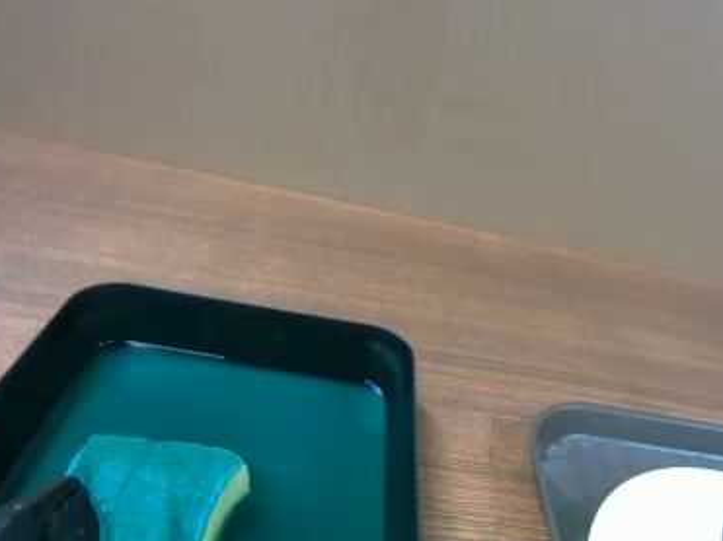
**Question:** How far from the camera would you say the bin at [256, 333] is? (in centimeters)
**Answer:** Around 36.1 cm.

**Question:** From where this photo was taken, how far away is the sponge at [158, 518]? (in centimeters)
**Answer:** 24.2 cm, roughly.

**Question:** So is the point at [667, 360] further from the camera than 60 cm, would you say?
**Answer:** No

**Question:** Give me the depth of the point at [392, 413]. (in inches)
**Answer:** It's roughly 13.7 in from the lens.

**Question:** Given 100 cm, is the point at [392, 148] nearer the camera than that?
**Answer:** Yes

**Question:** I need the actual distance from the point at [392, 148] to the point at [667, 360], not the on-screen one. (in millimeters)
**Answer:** I'd say 298 mm.

